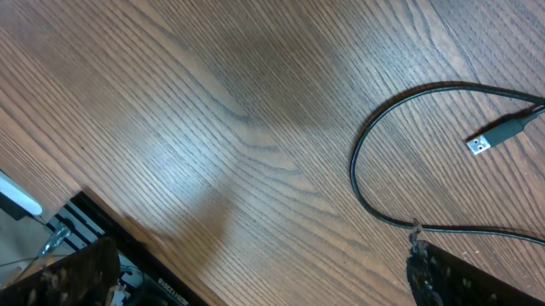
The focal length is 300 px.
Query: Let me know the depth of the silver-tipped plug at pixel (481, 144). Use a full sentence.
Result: In this image, the depth of the silver-tipped plug at pixel (481, 144) is roughly 24.4 cm.
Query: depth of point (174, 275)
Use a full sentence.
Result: The estimated depth of point (174, 275) from the camera is 34.8 cm.
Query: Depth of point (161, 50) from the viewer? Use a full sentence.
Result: Point (161, 50) appears at a camera distance of 25.3 cm.
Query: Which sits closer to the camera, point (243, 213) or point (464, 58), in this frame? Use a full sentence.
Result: Of point (464, 58) and point (243, 213), the one nearer the lens is point (464, 58).
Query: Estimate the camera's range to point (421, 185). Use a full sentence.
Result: The camera is separated from point (421, 185) by 27.0 cm.
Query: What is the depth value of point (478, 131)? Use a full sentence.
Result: The z-distance from the camera to point (478, 131) is 24.6 cm.
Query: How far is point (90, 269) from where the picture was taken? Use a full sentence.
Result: The image puts point (90, 269) at a depth of 8.1 cm.
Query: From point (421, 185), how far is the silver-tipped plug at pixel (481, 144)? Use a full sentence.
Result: The straight-line distance between point (421, 185) and the silver-tipped plug at pixel (481, 144) is 5.8 cm.
